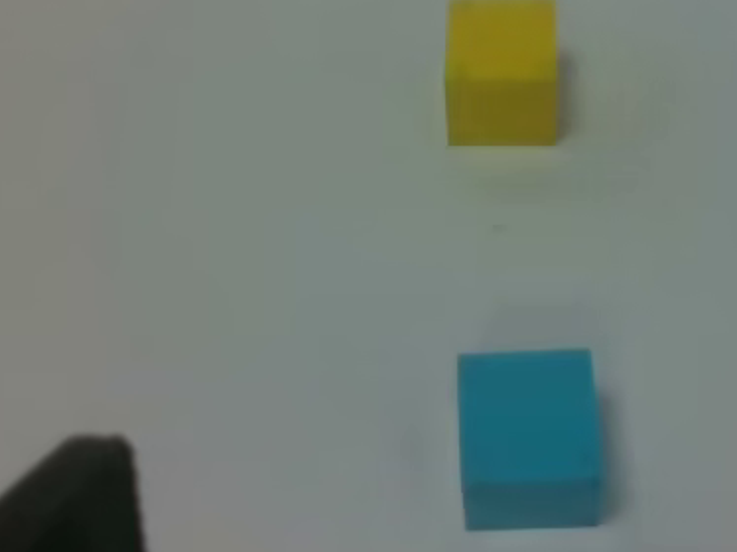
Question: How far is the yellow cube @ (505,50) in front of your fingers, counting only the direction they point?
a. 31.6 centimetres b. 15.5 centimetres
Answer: a.

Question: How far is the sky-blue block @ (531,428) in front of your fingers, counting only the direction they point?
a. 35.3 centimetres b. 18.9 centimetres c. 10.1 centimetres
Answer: b.

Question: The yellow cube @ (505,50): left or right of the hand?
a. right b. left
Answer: a.

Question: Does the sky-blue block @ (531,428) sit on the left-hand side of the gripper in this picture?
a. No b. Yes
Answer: a.

